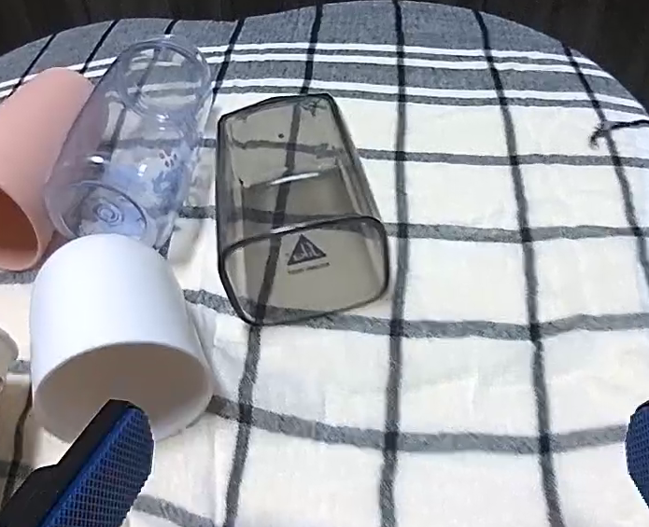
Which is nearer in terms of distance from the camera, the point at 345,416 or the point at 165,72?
the point at 345,416

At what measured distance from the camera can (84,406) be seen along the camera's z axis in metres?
0.190

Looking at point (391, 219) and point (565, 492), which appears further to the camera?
point (391, 219)

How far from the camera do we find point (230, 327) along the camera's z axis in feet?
0.823

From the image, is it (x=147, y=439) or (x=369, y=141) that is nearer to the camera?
(x=147, y=439)

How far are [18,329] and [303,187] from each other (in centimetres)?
16.6

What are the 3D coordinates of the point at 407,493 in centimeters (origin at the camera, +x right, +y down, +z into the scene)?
(2.9, 8.5, 19.7)

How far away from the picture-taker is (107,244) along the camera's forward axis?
21.0 cm

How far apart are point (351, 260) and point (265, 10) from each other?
625mm

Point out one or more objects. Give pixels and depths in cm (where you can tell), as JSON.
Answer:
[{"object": "cloth", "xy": [473, 345], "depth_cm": 23.4}, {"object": "white cup", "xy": [114, 335], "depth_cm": 17.7}, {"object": "clear bluish cup", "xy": [142, 150]}, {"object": "smoky square cup", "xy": [296, 206], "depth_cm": 22.0}]

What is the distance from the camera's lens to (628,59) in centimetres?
75.1

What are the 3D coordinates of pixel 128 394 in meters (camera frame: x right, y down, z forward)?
(-0.071, 0.047, 0.194)

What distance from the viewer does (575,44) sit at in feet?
2.464

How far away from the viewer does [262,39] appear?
40.2cm

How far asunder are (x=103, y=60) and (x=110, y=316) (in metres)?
0.313

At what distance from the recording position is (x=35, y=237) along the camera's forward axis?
0.287 metres

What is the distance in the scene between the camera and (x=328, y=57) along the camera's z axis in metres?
0.378

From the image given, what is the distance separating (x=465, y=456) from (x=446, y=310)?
0.068 metres
